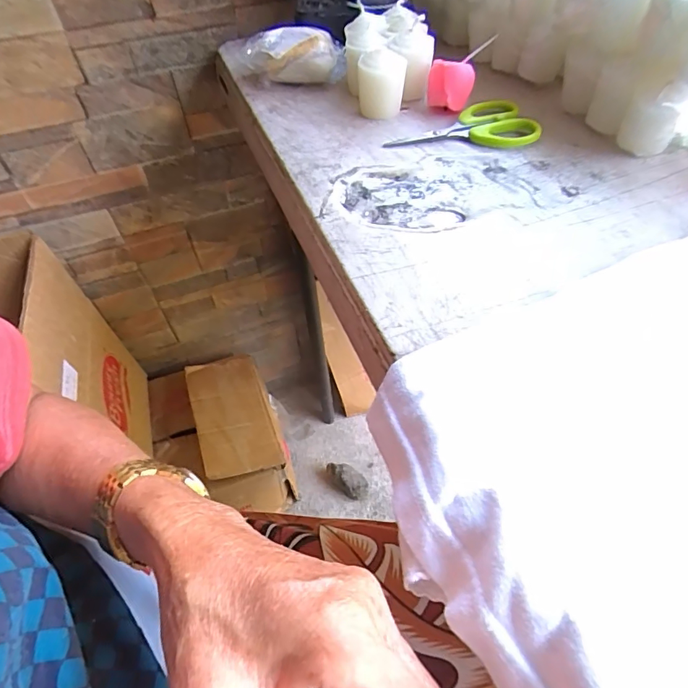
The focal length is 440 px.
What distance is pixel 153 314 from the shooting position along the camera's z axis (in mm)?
794

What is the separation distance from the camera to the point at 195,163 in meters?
0.634

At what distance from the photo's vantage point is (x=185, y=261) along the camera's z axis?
2.444 feet

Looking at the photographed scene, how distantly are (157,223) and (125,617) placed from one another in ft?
1.862

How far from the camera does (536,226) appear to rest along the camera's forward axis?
0.274 meters

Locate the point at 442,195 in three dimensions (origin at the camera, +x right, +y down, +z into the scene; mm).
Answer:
(68, -103, 307)

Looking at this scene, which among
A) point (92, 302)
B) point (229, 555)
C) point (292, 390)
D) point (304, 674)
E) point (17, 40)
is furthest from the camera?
point (292, 390)

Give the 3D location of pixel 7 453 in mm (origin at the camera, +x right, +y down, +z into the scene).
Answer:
(-172, 56, 227)

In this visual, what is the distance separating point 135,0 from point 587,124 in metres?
0.501

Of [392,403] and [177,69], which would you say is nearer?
[392,403]

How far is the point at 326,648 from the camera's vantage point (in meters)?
0.136

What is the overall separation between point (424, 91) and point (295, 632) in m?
0.403

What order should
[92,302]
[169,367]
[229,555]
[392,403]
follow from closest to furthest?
1. [229,555]
2. [392,403]
3. [92,302]
4. [169,367]

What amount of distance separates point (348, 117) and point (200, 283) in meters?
0.487

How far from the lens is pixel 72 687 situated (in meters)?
0.190

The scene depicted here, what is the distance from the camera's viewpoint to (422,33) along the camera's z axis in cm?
37.3

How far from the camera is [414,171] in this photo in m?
0.326

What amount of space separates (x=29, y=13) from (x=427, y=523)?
0.632 meters

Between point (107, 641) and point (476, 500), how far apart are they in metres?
0.222

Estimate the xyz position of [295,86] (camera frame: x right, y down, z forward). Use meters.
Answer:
(-0.047, -0.247, 0.425)

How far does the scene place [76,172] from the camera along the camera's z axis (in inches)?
23.22

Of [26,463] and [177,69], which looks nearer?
[26,463]

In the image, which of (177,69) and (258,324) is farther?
(258,324)
